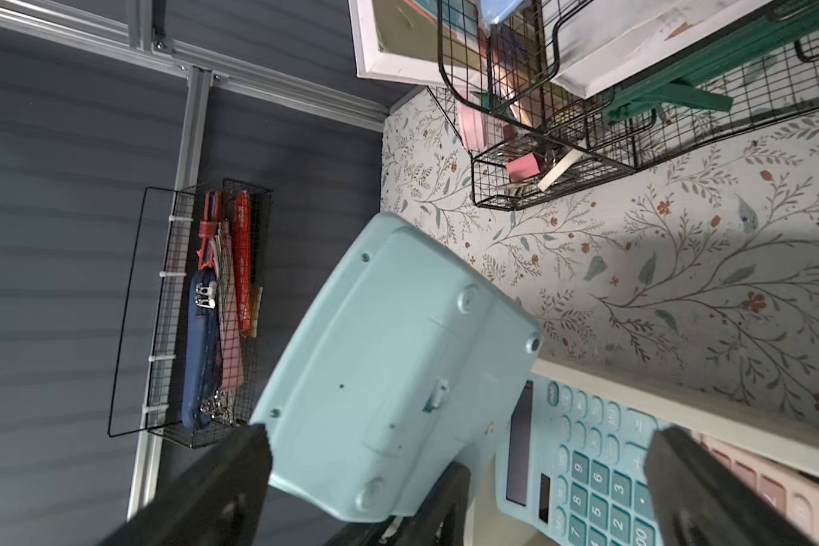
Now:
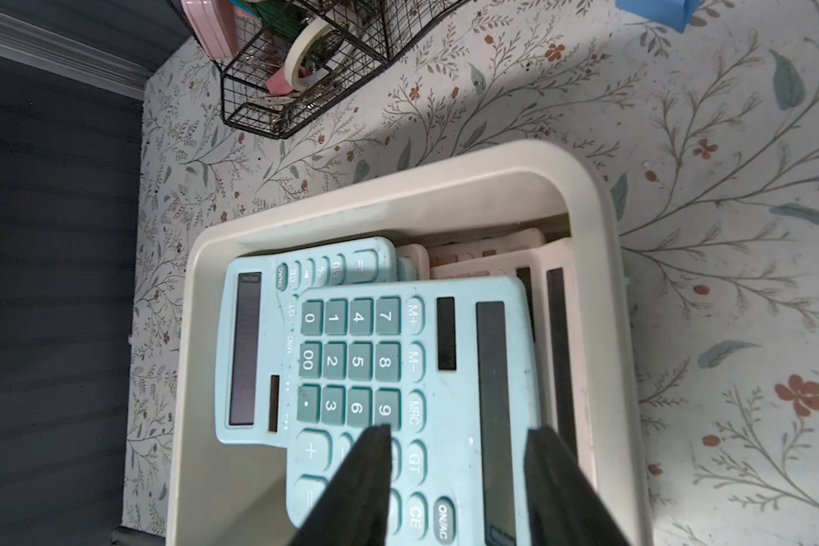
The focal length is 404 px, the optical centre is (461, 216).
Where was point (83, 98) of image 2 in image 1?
[343, 135]
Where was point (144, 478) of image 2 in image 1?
hidden
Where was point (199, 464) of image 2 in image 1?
[484, 522]
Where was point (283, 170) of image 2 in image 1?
[513, 238]
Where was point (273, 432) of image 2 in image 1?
[543, 520]
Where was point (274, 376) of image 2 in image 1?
[544, 476]
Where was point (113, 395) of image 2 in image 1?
hidden
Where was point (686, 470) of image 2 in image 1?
out of view
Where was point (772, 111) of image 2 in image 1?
out of view
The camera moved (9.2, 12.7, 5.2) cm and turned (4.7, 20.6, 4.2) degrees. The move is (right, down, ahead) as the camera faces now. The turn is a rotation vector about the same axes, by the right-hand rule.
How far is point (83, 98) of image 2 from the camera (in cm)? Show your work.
In image 1: (343, 135)
Lens distortion: small
With the camera's turn undone = (343, 135) rotated by (-4.7, -20.6, -4.2) degrees = (155, 173)
Shift in y = 173 − 98 = 75 px
Pixels from centre = 173 − 216 = -43 px
Depth = (focal length × move down − pixels from centre × move ahead) / shift = (404 × 12.7 − (-43) × 5.2) / 75 = (5130.8 − (-223.6)) / 75 = 5354.4 / 75 = 71.4 cm
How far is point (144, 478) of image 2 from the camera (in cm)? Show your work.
In image 1: hidden, so can't triangulate
Depth by eye ≈ 59.3 cm
